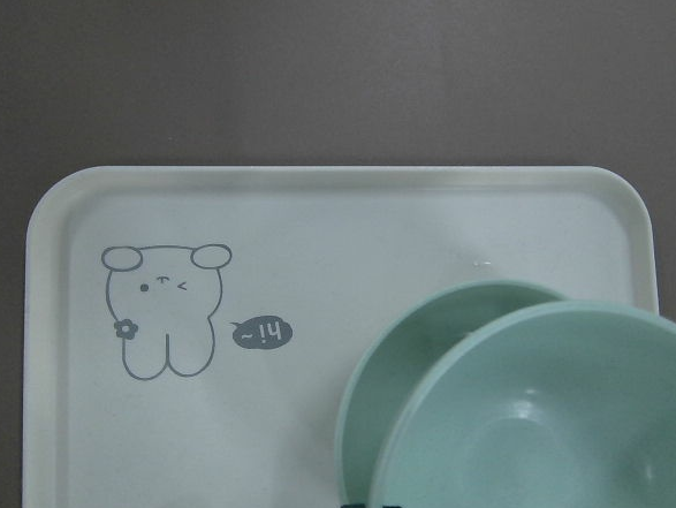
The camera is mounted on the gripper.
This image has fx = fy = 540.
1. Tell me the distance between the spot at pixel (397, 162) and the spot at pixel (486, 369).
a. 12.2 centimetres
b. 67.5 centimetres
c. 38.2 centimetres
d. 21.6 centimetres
a
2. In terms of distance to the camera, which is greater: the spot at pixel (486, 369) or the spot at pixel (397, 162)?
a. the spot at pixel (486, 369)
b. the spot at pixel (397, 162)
b
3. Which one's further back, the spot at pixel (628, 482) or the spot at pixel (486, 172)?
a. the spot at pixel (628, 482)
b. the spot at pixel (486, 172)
b
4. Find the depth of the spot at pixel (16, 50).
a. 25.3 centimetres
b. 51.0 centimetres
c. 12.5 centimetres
a
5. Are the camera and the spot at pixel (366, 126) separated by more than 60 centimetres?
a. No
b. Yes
a
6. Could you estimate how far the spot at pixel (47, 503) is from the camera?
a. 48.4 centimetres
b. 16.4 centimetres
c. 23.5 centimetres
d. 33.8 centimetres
c
